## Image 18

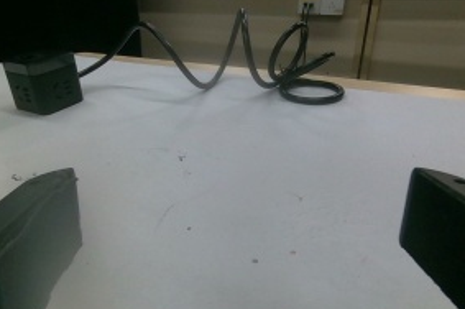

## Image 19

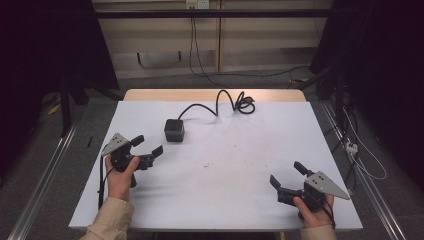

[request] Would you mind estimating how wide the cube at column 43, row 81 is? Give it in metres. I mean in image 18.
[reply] about 0.074m
